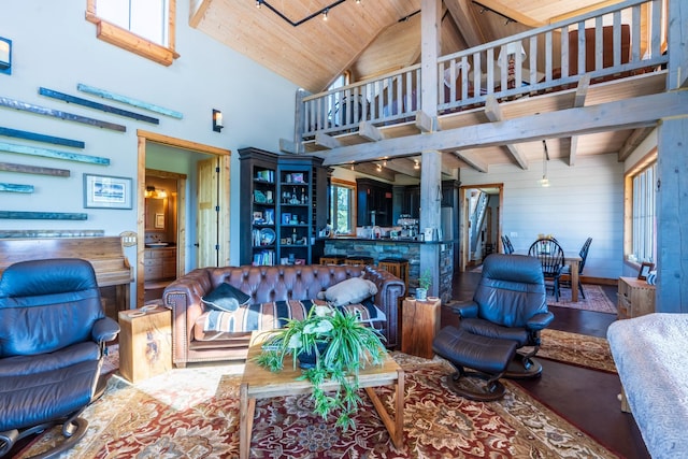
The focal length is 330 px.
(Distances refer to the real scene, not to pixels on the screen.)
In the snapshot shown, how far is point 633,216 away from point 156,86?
28.3 feet

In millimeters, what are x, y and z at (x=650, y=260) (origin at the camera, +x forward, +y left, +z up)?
(5117, -4818, -489)

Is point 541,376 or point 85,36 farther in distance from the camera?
point 85,36

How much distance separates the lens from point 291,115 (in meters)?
6.21

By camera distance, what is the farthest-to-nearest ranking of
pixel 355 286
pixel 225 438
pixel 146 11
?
1. pixel 146 11
2. pixel 355 286
3. pixel 225 438

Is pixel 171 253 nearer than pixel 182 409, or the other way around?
pixel 182 409

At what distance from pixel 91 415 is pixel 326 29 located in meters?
5.96

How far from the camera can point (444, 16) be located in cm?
683

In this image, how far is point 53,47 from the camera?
3395 millimetres

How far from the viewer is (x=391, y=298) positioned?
125 inches

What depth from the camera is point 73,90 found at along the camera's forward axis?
11.6ft

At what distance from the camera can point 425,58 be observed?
4.87m

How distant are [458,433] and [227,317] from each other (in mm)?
1992

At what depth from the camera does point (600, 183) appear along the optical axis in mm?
6980

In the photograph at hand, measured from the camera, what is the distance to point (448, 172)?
8.06 m

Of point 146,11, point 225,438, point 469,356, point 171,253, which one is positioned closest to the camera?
point 225,438

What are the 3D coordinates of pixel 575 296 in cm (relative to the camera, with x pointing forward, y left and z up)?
(517, -368, -106)

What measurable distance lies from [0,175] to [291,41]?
4278 mm

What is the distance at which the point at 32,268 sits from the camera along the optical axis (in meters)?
2.32

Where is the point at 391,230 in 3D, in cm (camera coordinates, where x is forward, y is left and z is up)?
(698, -102, -2)

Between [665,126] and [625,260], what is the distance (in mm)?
4305

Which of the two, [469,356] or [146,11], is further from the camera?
[146,11]

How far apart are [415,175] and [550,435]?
6.96 m
